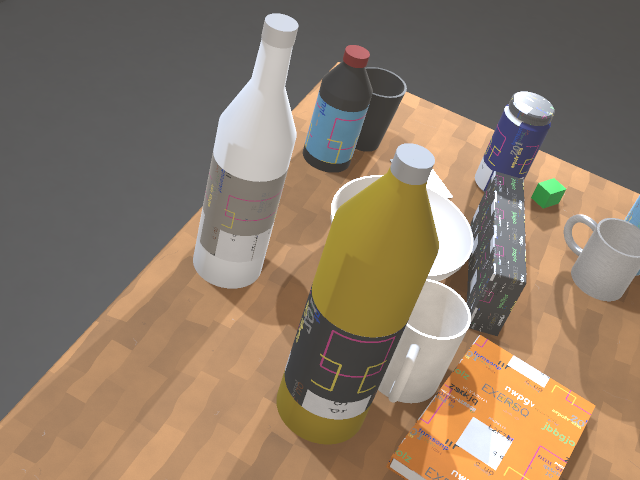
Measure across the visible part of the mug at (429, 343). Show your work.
Physical size ≈ 12.3 cm
Edges: (403, 402), (453, 290)
Apparent size = √((453 − 403)² + (402 − 290)²) = 123 px
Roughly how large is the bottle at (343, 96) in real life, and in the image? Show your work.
Physical size ≈ 16.7 cm
Edges: (321, 170), (359, 46)
Apparent size = √((359 − 321)² + (170 − 46)²) = 130 px
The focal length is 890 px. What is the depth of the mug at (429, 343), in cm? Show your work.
Depth = focal length × physical size ÷ apparent size = 890 × 12.3 ÷ 123 = 89.0 cm
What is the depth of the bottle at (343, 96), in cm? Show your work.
Depth = focal length × physical size ÷ apparent size = 890 × 16.7 ÷ 130 = 114.3 cm
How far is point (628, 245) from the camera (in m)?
1.092
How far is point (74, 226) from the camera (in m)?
2.294
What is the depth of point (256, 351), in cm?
89.7
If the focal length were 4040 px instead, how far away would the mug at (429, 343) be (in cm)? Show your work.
Depth = focal length × physical size ÷ apparent size = 4040 × 12.3 ÷ 123 = 404.0 cm
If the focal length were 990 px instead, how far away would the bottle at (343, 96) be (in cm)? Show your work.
Depth = focal length × physical size ÷ apparent size = 990 × 16.7 ÷ 130 = 127.2 cm
